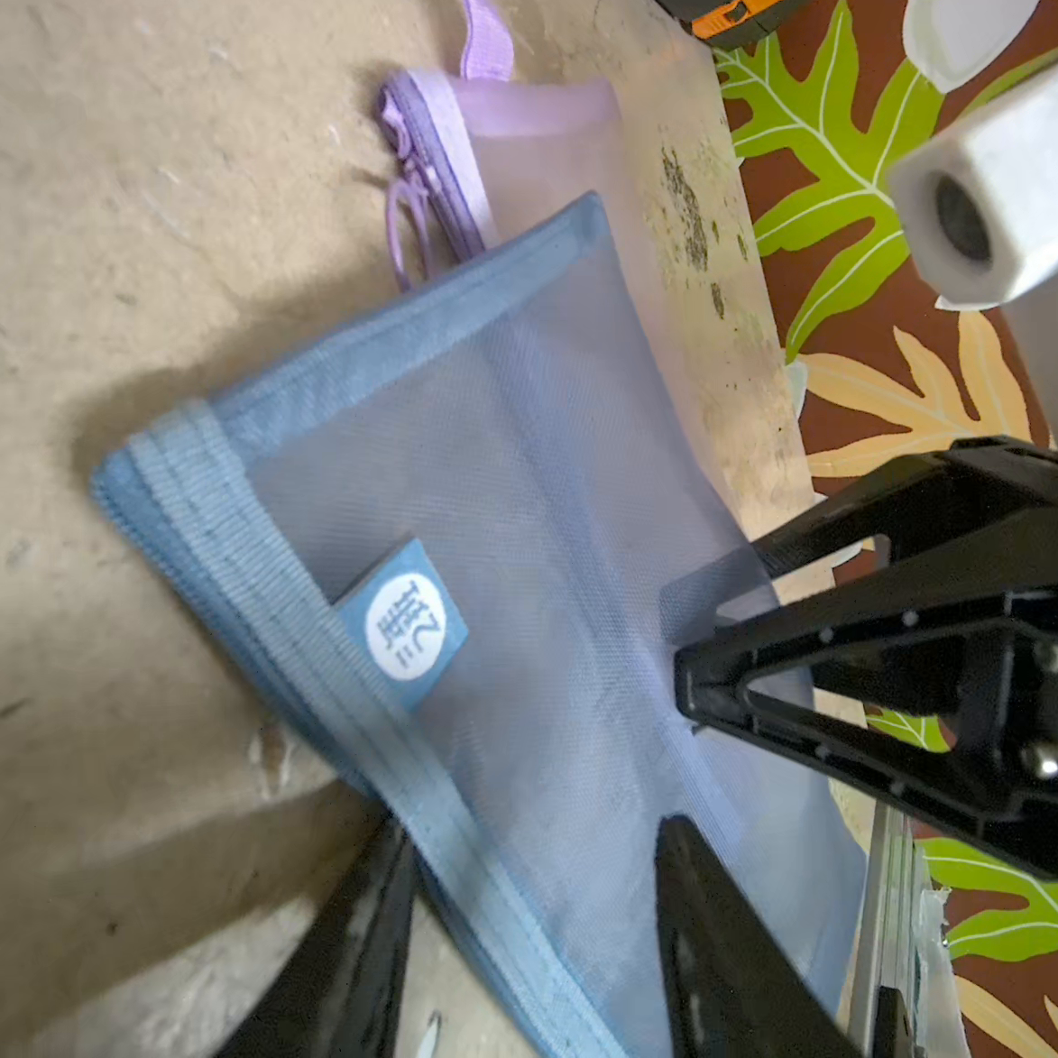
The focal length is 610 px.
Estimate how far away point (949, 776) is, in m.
0.124
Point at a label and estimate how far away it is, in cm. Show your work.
Position in the image: (405, 627)
Edges: (371, 570), (443, 672)
Apparent size = √((443 - 371)² + (672 - 570)²) = 125 px
Actual size ≈ 2.2 cm
Depth = focal length × actual size / apparent size = 610 × 2.2 / 125 = 10.7 cm
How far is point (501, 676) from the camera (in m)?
0.120
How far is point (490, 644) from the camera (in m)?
0.118
